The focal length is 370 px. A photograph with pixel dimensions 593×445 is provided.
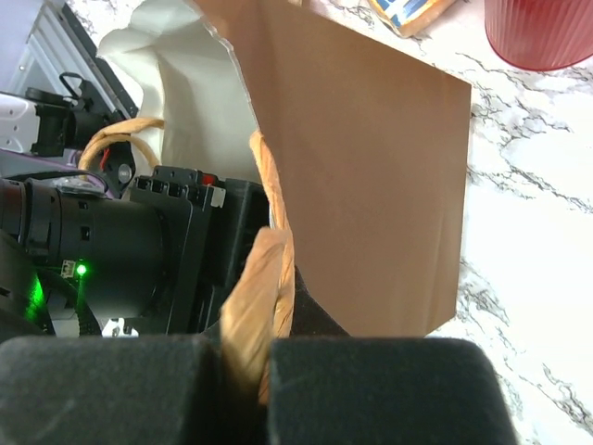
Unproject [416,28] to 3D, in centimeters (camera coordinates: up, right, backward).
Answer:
(19.0, 11.4, -34.9)

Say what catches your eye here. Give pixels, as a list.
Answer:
- flat blue-printed packet (408, 11)

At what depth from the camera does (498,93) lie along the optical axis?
0.33m

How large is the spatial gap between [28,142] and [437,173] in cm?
48.9

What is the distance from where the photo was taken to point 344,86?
189 millimetres

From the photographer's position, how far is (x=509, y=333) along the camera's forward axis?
34.2cm

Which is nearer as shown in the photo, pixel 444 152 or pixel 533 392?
pixel 444 152

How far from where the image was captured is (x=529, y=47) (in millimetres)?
281

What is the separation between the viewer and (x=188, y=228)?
0.17 m

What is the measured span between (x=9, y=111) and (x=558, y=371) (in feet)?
2.11

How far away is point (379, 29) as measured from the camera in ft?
1.25

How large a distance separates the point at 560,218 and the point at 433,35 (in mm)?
210

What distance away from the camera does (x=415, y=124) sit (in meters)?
0.25

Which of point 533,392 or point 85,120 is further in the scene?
point 85,120

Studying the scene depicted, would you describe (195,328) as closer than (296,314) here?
No

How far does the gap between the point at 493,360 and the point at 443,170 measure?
0.20 m

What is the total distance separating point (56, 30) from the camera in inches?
25.41

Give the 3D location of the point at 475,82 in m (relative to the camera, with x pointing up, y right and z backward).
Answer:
(0.135, 0.167, -0.342)
